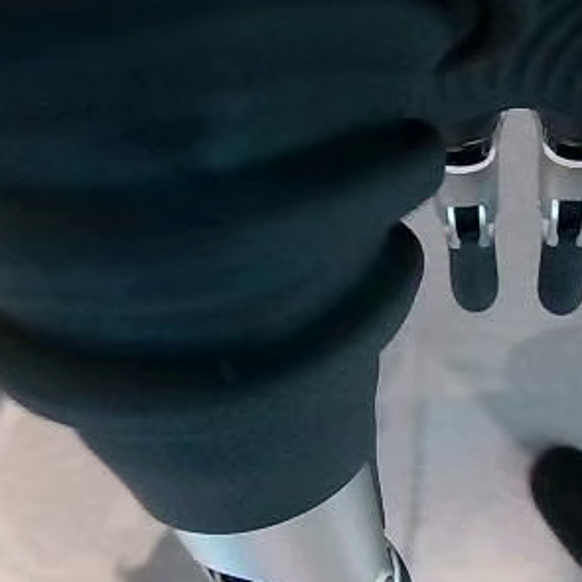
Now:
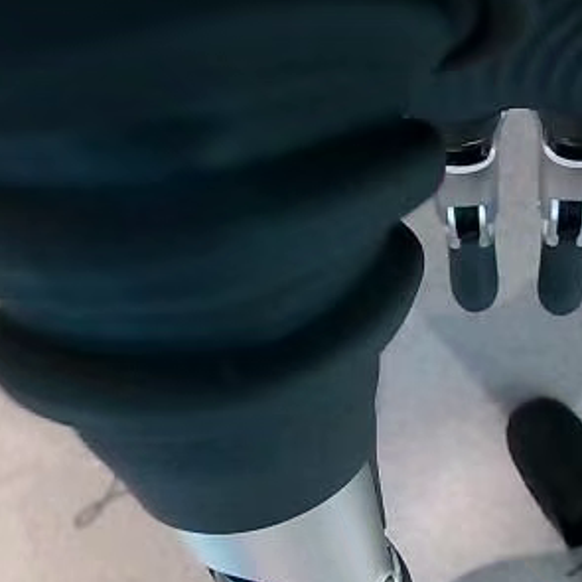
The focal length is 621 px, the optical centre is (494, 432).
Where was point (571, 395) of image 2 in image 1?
out of view
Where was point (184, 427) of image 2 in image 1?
on the gripper
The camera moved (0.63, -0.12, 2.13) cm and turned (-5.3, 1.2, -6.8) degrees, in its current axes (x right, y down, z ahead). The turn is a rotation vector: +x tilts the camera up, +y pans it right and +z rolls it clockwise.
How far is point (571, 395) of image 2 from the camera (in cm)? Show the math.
Match in image 1: out of view, so can't triangulate
Depth by eye ≈ 55.1 cm
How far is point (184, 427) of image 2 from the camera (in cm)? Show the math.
Match in image 1: it moves with the camera, so can't triangulate
Depth by eye ≈ 8.1 cm
